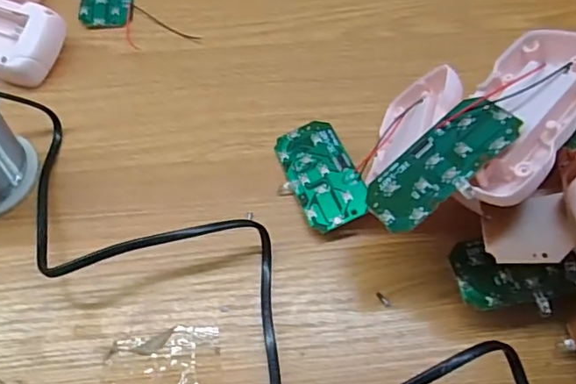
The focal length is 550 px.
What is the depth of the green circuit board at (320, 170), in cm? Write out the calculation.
Endpoints: (293, 130), (348, 223)
Real size ~ 6.3 cm
Size in the image = sqrt((348 - 293)**2 + (223 - 130)**2) = 108 px
Distance from the camera = focal length * real size / size in the image = 550 * 6.3 / 108 = 32.1 cm
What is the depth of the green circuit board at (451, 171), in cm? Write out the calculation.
Endpoints: (380, 222), (505, 110)
Real size ~ 7.8 cm
Size in the image = sqrt((505 - 380)**2 + (222 - 110)**2) = 168 px
Distance from the camera = focal length * real size / size in the image = 550 * 7.8 / 168 = 25.5 cm
